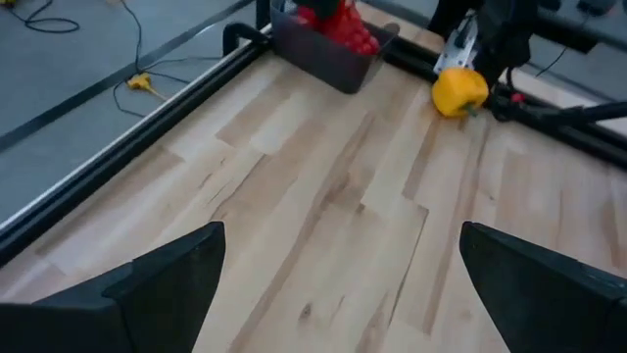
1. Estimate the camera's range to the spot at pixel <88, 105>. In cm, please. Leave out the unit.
151.1
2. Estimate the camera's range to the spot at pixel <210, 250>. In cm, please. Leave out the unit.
9.3
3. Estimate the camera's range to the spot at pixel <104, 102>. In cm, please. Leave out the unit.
153.3
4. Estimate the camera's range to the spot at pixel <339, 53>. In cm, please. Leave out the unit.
47.9
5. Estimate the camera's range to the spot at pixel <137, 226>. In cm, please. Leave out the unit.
34.7
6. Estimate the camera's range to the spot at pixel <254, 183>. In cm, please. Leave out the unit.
40.3
